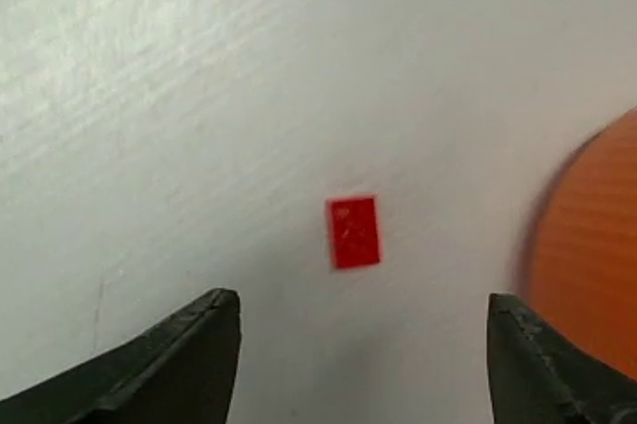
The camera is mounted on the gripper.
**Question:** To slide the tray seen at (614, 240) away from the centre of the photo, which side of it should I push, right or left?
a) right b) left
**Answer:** b)

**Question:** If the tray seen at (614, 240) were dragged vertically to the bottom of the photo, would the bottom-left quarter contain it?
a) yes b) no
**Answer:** b)

